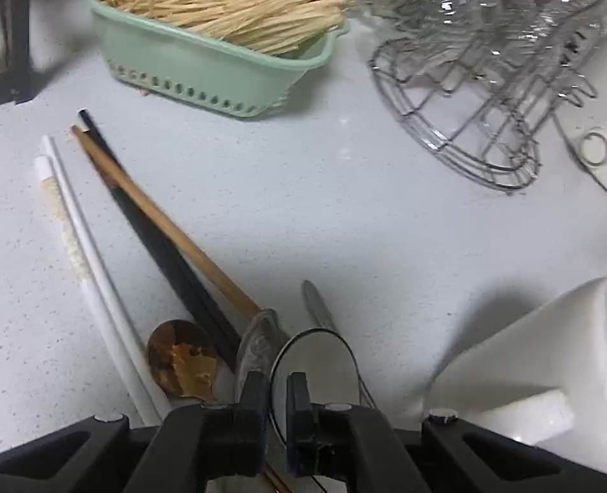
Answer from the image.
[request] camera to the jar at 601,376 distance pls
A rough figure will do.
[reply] Maybe 13 cm.
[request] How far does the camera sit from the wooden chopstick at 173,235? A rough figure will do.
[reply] That's 21 cm.
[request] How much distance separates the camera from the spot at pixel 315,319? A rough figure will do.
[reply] The depth is 23 cm.
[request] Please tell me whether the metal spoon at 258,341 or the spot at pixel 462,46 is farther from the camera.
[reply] That's the spot at pixel 462,46.
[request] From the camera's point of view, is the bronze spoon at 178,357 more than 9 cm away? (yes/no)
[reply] yes
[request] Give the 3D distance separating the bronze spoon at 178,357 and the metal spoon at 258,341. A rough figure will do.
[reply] Somewhere around 3 cm.
